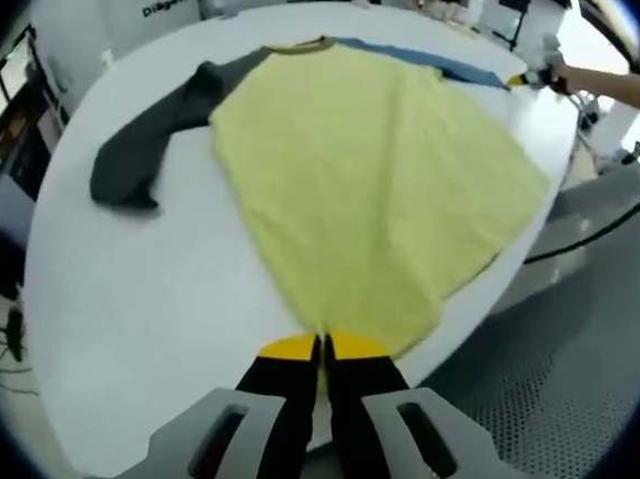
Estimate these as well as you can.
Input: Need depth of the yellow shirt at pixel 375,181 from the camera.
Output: It's 17.5 centimeters away.
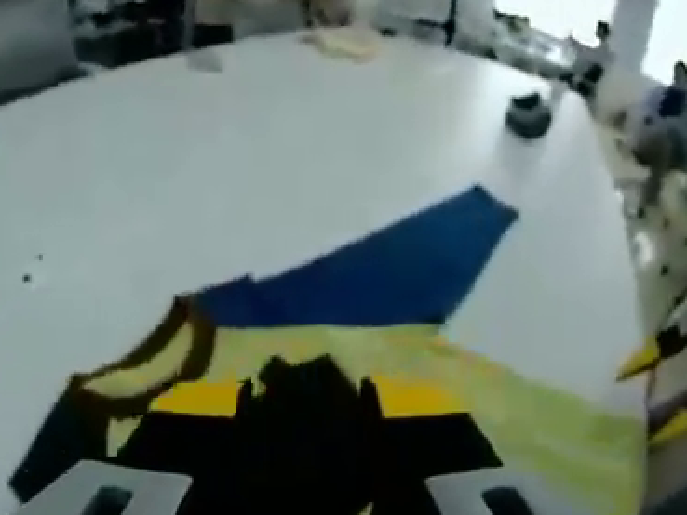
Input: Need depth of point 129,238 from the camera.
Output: It's 38.5 centimeters away.
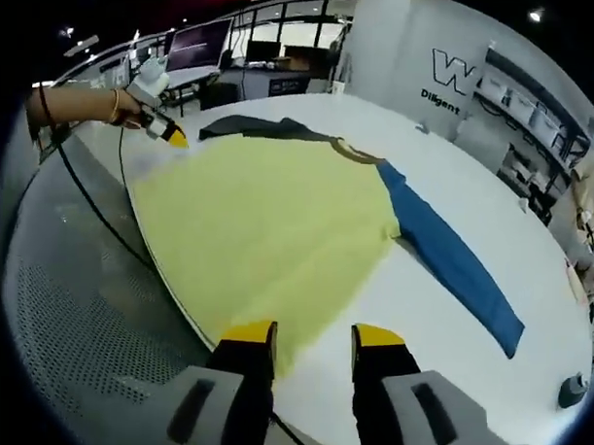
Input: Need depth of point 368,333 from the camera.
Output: It's 8.6 centimeters away.
